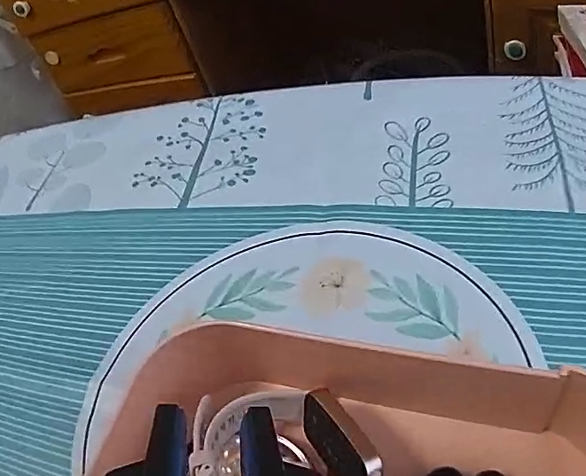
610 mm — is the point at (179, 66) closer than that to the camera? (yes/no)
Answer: No
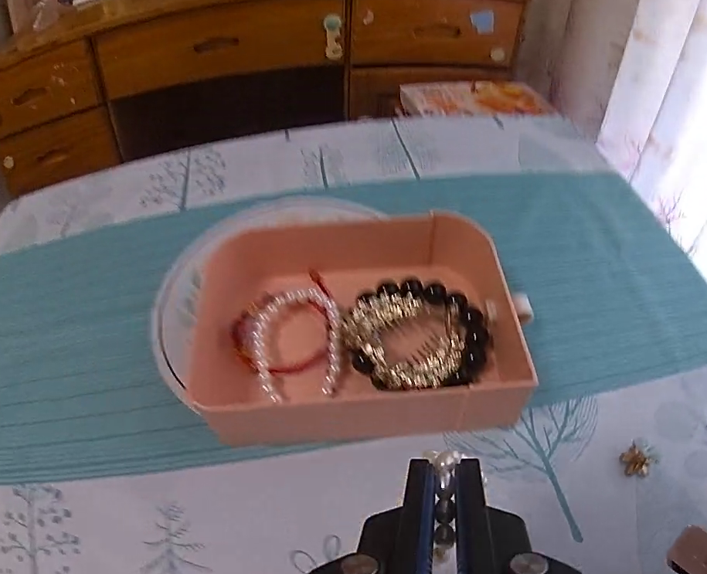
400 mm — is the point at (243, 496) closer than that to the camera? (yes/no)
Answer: Yes
